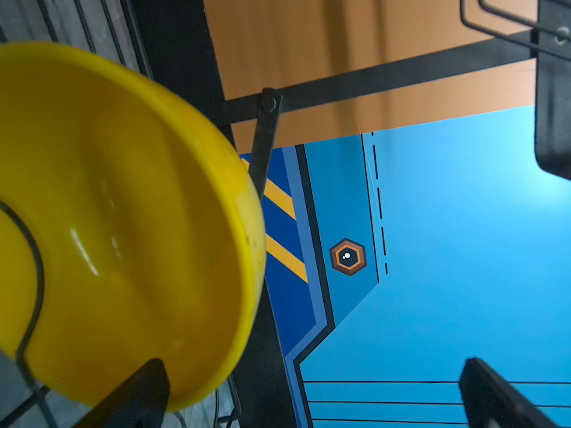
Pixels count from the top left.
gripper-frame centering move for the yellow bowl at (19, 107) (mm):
85 to the left, then 74 up
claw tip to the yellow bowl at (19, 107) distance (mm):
116
